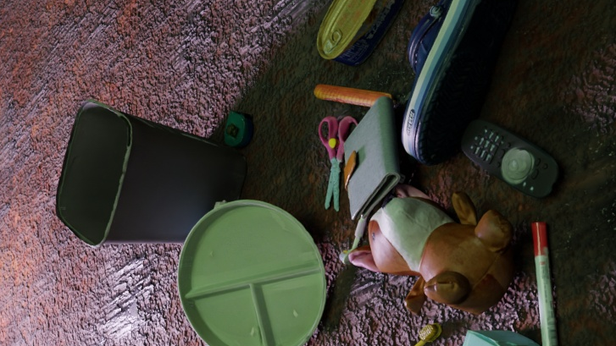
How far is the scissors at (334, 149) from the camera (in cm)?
105.4
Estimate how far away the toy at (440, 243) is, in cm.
86.0
